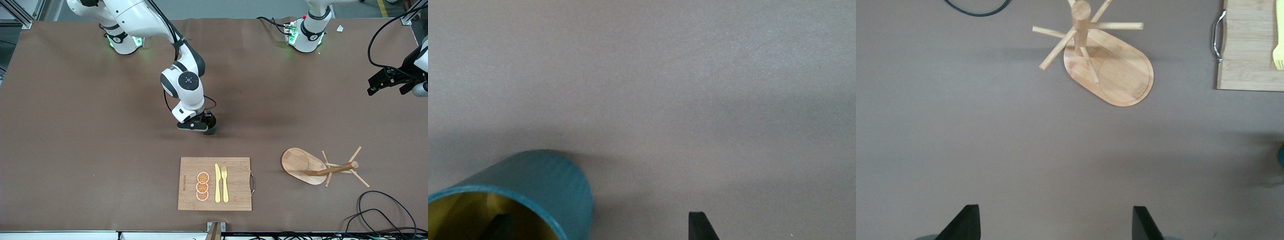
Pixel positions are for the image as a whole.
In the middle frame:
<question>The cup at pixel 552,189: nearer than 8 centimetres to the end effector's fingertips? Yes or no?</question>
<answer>Yes.</answer>
